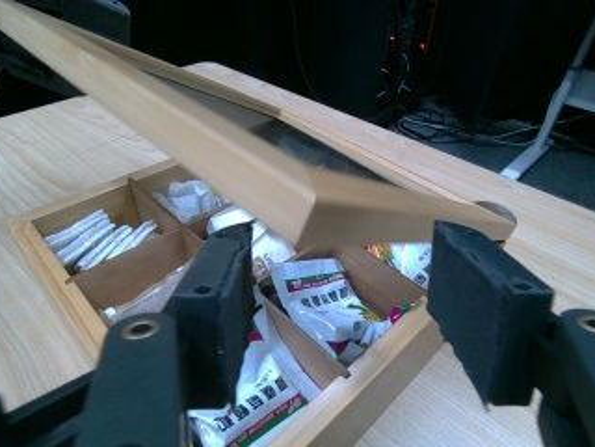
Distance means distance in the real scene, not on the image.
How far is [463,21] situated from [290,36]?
76.2cm

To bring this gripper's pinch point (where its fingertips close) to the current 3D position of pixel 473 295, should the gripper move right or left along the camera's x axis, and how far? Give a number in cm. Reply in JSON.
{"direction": "right", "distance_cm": 2.3}

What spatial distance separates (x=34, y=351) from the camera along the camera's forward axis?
0.889 ft

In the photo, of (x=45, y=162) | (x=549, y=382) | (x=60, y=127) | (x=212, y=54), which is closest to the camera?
(x=549, y=382)

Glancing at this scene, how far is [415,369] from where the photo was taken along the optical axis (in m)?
0.25

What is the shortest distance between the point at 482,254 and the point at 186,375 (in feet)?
0.20

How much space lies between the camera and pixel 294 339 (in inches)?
8.15

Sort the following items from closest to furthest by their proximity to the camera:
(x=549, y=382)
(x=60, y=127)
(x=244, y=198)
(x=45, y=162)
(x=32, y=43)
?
1. (x=549, y=382)
2. (x=244, y=198)
3. (x=32, y=43)
4. (x=45, y=162)
5. (x=60, y=127)

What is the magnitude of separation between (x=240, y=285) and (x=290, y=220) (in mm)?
20

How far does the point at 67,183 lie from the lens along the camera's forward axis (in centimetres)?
42.0

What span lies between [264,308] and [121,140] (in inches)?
14.49

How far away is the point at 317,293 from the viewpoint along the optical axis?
237 millimetres

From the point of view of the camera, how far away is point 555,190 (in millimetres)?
1603

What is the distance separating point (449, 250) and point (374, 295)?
0.17 meters

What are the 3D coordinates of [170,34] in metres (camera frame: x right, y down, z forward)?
(-0.460, -0.684, 1.470)

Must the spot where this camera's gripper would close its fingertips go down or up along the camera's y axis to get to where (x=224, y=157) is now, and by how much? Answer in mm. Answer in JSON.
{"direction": "up", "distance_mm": 24}

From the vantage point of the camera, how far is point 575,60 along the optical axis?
155.5cm

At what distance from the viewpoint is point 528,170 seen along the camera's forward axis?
171.6 centimetres

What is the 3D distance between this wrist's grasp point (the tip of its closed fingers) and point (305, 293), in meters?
0.12

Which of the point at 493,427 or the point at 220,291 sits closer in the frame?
the point at 220,291

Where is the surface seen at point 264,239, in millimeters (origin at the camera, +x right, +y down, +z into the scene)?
(-22, 11, 273)

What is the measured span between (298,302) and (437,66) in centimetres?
206.3

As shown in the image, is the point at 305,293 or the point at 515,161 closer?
the point at 305,293

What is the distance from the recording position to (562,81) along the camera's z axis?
1.74 meters

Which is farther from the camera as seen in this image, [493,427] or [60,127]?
[60,127]

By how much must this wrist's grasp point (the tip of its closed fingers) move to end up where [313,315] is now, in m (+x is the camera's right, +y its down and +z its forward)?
(-0.003, 0.042, 0.103)

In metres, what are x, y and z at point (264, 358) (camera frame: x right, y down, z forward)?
(-0.016, 0.069, 0.207)
